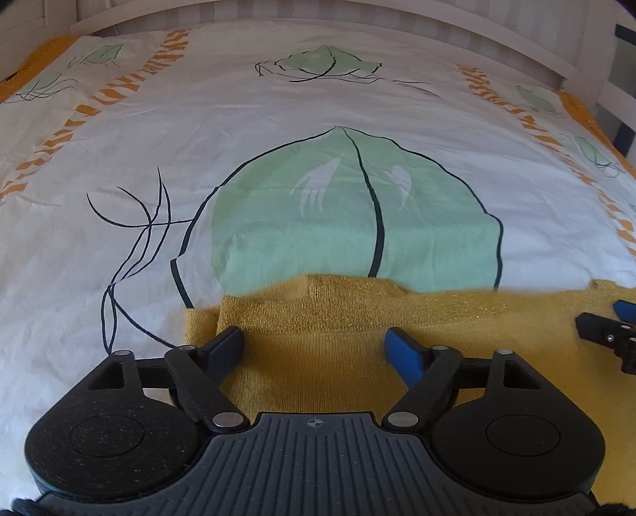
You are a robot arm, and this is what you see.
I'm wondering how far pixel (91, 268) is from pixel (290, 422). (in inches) 7.0 inches
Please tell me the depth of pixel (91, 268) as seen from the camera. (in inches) 6.2 inches
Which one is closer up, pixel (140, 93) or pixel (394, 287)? pixel (394, 287)
